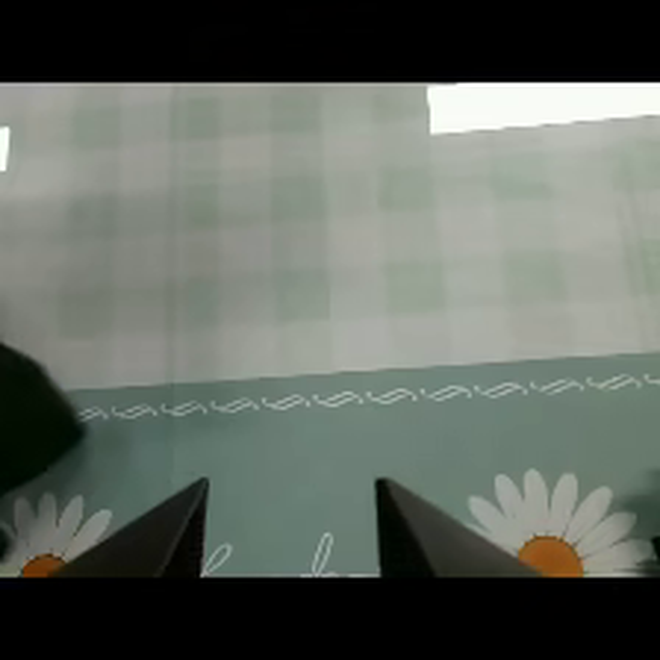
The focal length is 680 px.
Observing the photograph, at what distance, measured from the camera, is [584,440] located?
42.3cm

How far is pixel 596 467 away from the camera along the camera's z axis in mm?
417

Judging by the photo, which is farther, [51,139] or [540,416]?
[51,139]

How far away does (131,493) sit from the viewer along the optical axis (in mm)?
453

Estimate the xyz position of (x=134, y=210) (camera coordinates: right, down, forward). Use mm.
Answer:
(-117, -121, 521)

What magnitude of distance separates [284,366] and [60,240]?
206mm

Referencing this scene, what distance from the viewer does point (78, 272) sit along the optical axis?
0.511 m

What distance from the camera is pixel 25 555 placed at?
44.9 centimetres

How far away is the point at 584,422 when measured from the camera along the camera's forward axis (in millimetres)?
427

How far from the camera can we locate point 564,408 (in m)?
0.432

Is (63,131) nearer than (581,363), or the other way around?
(581,363)

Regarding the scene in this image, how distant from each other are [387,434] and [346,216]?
16.6 centimetres

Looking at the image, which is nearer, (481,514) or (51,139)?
(481,514)

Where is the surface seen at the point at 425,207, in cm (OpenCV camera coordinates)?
(10.1, -11.6, 49.0)

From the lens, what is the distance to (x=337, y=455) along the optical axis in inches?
17.43

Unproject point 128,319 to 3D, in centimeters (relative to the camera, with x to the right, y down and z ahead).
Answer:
(-11.6, -3.5, 49.4)

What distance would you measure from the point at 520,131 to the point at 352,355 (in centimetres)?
21.3

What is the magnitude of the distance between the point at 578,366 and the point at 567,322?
1.23 inches

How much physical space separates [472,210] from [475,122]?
7.6 centimetres

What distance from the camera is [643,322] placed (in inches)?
17.40

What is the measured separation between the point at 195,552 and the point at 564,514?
1.002 ft
